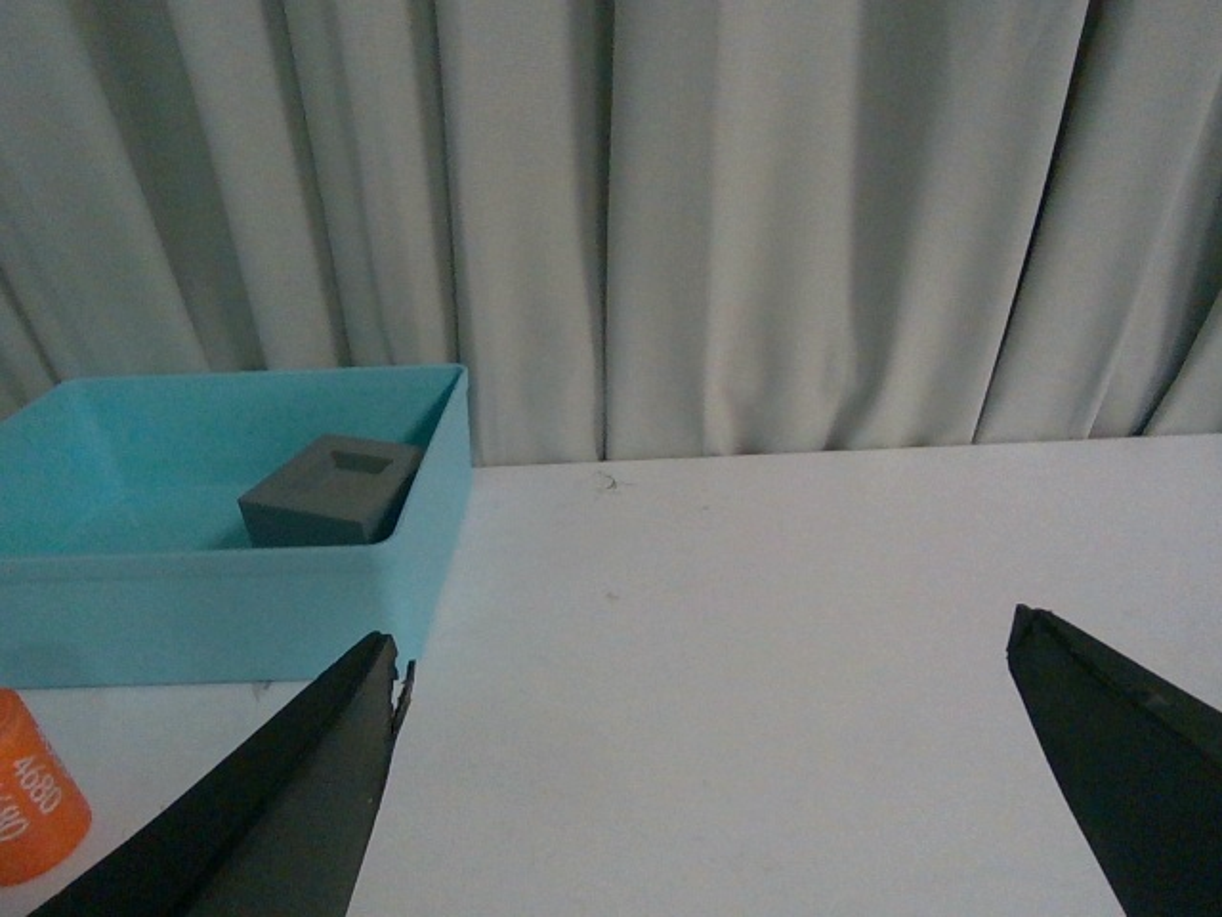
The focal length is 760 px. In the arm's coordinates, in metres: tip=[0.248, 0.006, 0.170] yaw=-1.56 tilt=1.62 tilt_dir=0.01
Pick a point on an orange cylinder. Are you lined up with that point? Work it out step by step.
Orange cylinder: at (29, 812)
Spot straight below the gripper: below the picture
Gap right in the picture ≈ -0.273 m
Gap up in the picture ≈ 0.148 m
Picture right, in the arm's axes = (cos(yaw), sin(yaw)) = (cos(-1.56), sin(-1.56)) = (0.011, -1.000)
Picture up, in the arm's axes = (-sin(yaw), cos(yaw)) = (1.000, 0.011)
Move = gap right * picture right + gap up * picture up = -0.273 * (0.011, -1.000) + 0.148 * (1.000, 0.011) = (0.145, 0.275) m
Target = tip + move = (0.248, 0.006) + (0.145, 0.275) = (0.393, 0.281) m
Length of the move = sqrt(0.145^2 + 0.275^2) = 0.311 m
Lined up (within 0.02 m)? 0.311 >= 0.02, so no
